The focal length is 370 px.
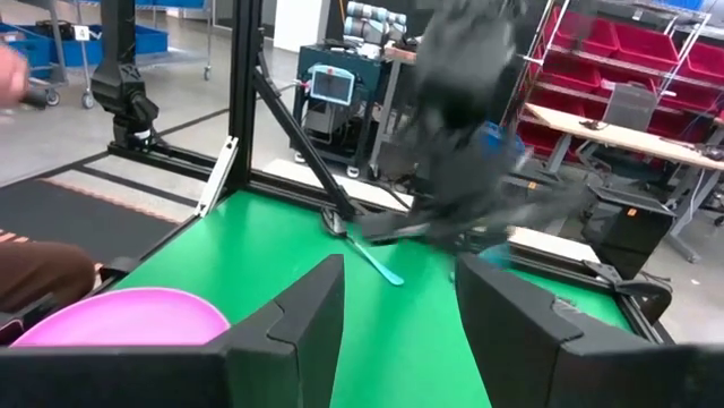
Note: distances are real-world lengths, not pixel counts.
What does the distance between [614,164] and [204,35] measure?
513.5cm

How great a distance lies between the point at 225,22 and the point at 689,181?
5830 mm

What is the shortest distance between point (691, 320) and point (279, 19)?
5.174 m

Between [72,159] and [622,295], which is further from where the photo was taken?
[72,159]

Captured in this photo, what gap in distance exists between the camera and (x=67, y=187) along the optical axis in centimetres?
197.6

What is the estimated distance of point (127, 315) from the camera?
39.1cm

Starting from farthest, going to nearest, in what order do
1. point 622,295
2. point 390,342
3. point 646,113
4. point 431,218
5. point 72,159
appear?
1. point 646,113
2. point 72,159
3. point 622,295
4. point 390,342
5. point 431,218

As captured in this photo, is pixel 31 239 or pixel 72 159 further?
pixel 72 159

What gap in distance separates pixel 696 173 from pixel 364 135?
2950 millimetres

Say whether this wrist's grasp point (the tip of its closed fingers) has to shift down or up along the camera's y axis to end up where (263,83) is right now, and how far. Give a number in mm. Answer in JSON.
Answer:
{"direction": "up", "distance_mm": 219}

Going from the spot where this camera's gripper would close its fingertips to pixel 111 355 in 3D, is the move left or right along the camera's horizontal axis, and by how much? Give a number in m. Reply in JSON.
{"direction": "left", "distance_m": 0.035}

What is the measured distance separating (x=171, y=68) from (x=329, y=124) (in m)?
2.802

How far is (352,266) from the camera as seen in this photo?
1.871ft

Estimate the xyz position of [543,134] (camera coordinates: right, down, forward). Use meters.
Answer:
(1.721, -0.677, 3.492)

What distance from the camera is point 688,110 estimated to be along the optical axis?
139.05 inches

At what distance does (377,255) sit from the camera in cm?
61.0

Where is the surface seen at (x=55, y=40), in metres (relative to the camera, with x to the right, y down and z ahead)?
(-2.365, -1.264, 2.788)

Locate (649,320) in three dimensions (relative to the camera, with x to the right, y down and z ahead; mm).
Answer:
(491, 197, 622)

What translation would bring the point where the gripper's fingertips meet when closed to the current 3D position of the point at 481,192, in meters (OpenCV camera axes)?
(0.078, -0.028, 0.166)

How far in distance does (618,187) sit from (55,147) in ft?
13.977

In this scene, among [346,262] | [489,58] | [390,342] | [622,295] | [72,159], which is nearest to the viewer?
[489,58]

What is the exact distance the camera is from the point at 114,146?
2.357 feet

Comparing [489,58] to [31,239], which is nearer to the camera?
[489,58]

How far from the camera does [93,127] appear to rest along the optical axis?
2.684 metres

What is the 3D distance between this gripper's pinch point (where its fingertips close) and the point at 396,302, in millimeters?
431

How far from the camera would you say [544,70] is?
3.425 meters

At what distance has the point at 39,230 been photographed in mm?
1644
